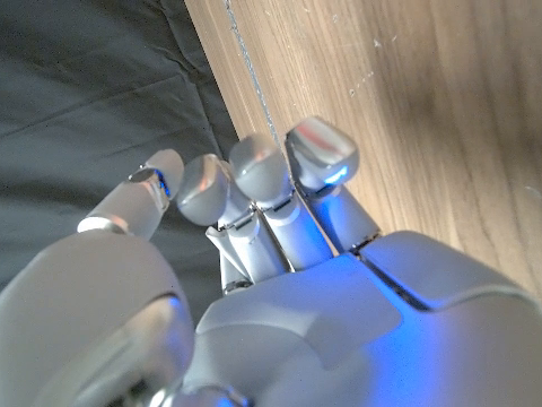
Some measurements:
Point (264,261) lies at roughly 3.8 in from the camera.
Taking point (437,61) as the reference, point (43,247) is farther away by 15.4 in.
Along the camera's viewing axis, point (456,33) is 4.6 in out.
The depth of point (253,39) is 12.0 in.
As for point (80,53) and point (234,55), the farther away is point (80,53).
